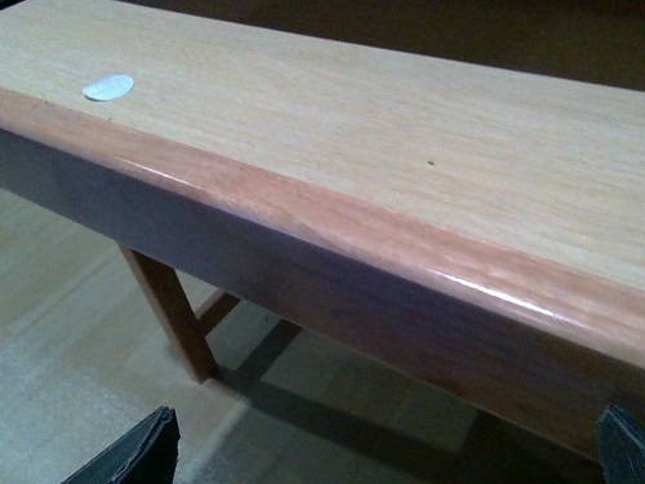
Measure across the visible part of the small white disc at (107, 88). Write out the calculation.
Real size: about 2.4 cm
Edge pixels: (84, 96), (133, 80)
Size in pixels = sqrt((133 - 84)^2 + (96 - 80)^2) = 52 px
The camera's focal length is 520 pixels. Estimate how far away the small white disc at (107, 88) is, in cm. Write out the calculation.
Depth = focal length * real size / size in pixels = 520 * 2.4 / 52 = 24.0 cm
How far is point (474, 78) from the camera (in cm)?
22.5
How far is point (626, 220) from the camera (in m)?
0.16
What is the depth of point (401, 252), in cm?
12.0
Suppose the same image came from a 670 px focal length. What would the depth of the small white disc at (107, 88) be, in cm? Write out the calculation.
Depth = focal length * real size / size in pixels = 670 * 2.4 / 52 = 30.9 cm
